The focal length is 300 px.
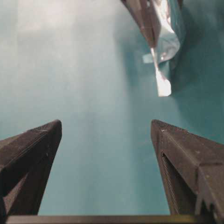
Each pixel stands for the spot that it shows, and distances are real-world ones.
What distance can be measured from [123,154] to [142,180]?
0.075 feet

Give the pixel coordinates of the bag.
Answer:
(169, 40)

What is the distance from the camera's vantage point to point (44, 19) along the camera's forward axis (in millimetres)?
265

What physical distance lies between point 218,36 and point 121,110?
0.09 metres

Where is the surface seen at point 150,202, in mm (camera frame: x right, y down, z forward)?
(26, 61, 204)

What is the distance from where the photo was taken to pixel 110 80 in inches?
9.26

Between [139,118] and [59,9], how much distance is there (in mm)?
121

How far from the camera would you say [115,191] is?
21.3 centimetres

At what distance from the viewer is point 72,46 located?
0.25m

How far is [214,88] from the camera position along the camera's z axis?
0.21 m

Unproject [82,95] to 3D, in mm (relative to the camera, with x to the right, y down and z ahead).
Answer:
(-23, -13, 238)

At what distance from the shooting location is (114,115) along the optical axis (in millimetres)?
227

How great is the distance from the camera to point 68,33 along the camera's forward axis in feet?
0.84

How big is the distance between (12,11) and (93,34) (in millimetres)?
85

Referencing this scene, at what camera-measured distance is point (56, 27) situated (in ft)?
0.85
